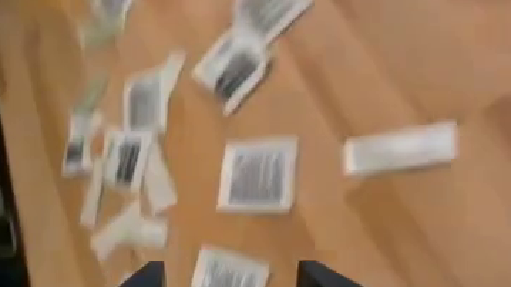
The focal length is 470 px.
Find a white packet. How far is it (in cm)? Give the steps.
Location: (417, 147)
Opposite edges: (397, 131), (404, 168)
Size in the image = sqrt((404 - 397)**2 + (168 - 131)**2) = 38 px
Actual size ~ 2.2 cm
Depth = focal length * actual size / size in the image = 470 * 2.2 / 38 = 27.2 cm
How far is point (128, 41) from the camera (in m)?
0.429
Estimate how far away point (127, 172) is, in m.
0.392
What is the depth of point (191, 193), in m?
0.350
